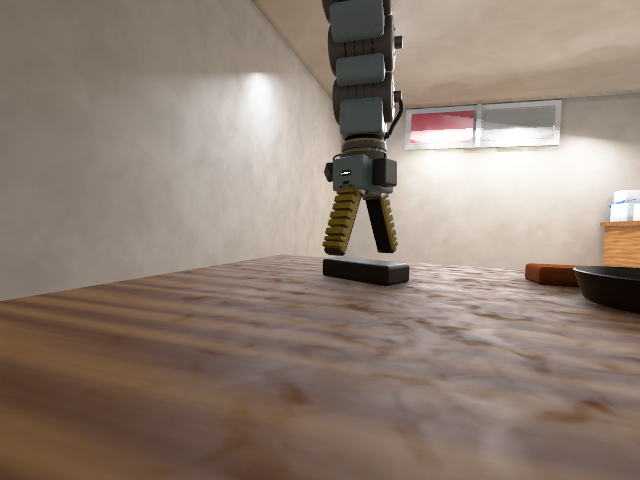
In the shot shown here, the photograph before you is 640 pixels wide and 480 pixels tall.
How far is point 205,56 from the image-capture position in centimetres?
200.8

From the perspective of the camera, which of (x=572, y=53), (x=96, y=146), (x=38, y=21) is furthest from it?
(x=572, y=53)

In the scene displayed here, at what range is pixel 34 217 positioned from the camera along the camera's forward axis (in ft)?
3.907

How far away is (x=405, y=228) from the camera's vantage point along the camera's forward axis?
15.150 feet

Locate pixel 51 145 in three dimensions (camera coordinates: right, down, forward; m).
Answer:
(-0.925, -0.326, 1.233)

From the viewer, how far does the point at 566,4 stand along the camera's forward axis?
2.385 m

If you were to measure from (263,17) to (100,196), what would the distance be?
1.948 meters

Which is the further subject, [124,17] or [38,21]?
[124,17]

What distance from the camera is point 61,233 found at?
127.9cm

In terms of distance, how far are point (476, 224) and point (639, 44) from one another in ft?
6.998

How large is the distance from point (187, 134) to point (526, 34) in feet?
8.733

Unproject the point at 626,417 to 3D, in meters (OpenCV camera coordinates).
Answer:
(0.132, 0.076, 0.154)

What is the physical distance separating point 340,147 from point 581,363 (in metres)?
4.798

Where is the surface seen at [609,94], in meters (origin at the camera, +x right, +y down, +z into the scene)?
(3.149, -1.583, 3.893)

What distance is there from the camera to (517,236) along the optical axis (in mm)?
4224

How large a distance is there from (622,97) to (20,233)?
5260 mm

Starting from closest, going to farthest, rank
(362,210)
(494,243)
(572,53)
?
1. (572,53)
2. (494,243)
3. (362,210)

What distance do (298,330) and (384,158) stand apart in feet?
0.961

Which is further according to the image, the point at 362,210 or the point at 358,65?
the point at 362,210

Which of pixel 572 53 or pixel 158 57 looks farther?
pixel 572 53

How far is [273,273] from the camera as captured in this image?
56.1 centimetres

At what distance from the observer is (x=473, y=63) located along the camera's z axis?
327.4cm

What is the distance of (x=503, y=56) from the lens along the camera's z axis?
3.124 m
